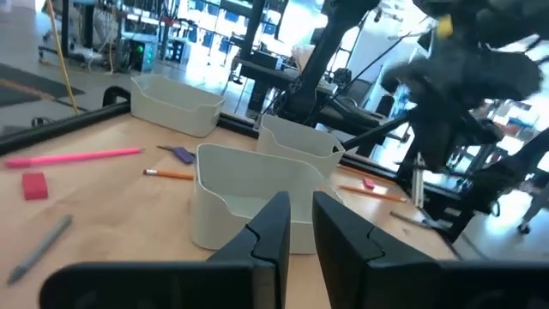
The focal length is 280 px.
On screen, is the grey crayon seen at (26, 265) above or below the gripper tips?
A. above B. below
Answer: B. below
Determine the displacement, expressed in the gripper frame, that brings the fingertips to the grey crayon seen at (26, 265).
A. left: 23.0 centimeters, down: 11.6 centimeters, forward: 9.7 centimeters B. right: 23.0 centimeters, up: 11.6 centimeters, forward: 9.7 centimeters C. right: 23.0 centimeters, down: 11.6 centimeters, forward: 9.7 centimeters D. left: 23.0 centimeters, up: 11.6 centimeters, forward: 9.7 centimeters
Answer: A. left: 23.0 centimeters, down: 11.6 centimeters, forward: 9.7 centimeters
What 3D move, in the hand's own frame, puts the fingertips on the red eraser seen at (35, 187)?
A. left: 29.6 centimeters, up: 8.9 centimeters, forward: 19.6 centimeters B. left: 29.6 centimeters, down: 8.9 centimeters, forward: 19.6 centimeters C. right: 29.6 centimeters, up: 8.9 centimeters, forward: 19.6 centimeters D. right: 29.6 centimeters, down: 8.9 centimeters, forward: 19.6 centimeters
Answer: B. left: 29.6 centimeters, down: 8.9 centimeters, forward: 19.6 centimeters
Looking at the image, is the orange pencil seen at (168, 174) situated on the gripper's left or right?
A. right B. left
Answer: B. left
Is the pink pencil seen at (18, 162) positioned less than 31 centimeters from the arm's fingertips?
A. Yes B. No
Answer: B. No
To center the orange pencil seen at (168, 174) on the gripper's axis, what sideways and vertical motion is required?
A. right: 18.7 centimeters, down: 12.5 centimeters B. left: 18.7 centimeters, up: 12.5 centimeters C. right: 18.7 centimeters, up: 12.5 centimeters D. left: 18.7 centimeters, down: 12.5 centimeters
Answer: D. left: 18.7 centimeters, down: 12.5 centimeters
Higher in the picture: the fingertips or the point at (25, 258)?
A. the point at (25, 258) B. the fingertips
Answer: B. the fingertips
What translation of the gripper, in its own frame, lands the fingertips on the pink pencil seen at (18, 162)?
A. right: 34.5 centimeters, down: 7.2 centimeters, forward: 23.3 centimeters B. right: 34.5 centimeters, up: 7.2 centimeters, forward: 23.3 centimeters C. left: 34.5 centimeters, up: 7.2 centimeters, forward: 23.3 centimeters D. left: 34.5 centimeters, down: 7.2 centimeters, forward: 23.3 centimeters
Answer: D. left: 34.5 centimeters, down: 7.2 centimeters, forward: 23.3 centimeters
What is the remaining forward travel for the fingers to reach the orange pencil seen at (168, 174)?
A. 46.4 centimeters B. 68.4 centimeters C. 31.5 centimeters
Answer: C. 31.5 centimeters
